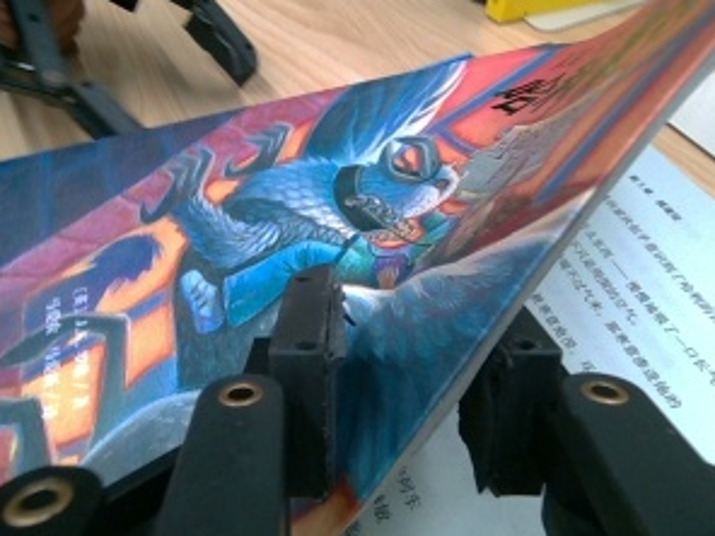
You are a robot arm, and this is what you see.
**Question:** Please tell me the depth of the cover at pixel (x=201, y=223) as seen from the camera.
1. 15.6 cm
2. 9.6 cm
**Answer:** 1

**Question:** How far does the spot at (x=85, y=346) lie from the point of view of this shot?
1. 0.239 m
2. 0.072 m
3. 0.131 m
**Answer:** 3

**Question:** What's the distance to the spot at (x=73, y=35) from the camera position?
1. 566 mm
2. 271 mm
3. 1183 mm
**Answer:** 2

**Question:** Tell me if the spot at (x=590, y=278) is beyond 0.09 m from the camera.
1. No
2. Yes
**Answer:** 2

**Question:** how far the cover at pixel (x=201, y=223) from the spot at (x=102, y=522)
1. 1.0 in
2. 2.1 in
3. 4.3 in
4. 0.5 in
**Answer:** 3

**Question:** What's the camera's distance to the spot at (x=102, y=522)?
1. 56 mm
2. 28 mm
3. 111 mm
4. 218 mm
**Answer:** 1

